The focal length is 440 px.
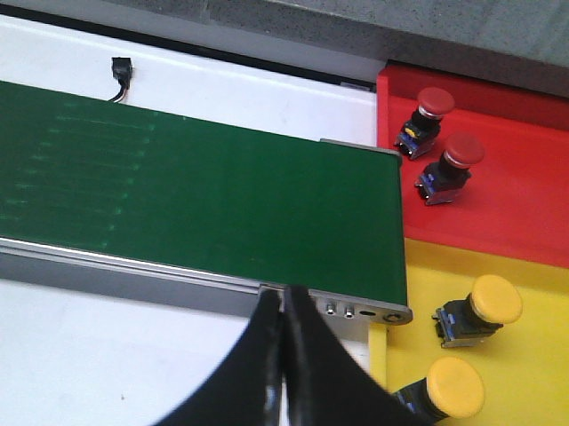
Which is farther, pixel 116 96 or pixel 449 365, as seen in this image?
pixel 116 96

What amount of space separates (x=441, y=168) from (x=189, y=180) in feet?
0.801

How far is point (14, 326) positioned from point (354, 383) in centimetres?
35.0

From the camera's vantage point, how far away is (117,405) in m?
0.317

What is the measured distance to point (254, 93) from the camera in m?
0.530

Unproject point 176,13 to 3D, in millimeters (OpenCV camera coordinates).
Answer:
(-121, -218, 507)

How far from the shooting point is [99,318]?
35.1 cm

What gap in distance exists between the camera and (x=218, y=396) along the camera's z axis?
68 millimetres

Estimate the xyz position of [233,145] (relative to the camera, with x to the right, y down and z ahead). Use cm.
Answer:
(-4.2, -5.1, 38.4)

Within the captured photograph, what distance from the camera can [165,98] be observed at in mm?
503

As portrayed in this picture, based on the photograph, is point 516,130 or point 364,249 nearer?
point 364,249

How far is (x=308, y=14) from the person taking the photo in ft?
1.581

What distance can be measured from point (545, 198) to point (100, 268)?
1.506ft

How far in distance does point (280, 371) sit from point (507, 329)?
14.81 inches

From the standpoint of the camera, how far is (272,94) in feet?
1.752

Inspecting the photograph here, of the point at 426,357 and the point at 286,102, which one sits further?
the point at 286,102

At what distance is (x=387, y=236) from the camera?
1.154 feet
